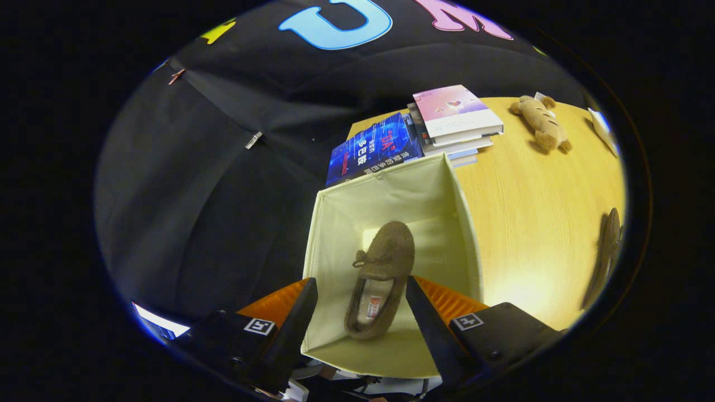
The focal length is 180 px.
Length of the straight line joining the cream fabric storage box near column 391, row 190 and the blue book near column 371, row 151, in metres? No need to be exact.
Best guess: 0.21m.
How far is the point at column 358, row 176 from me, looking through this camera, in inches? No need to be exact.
Estimated at 18in.
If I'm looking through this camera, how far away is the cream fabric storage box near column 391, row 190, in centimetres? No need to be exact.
The depth is 27cm.
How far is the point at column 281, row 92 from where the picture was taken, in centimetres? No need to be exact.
58cm from the camera.
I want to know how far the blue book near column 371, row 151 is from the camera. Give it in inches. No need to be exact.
The depth is 17in.
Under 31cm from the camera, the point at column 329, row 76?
no
